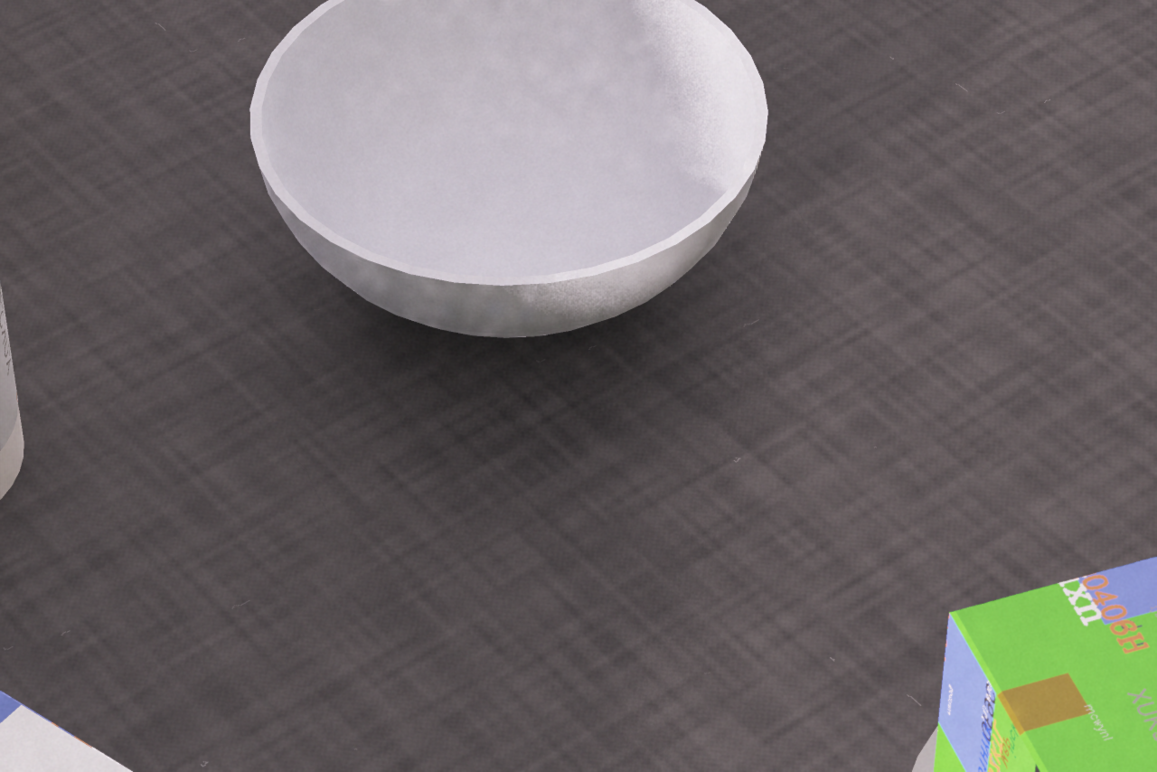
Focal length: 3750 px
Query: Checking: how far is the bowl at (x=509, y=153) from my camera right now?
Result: 1036 mm
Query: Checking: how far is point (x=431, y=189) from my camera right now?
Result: 1026 mm
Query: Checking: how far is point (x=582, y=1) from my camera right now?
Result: 1033 mm
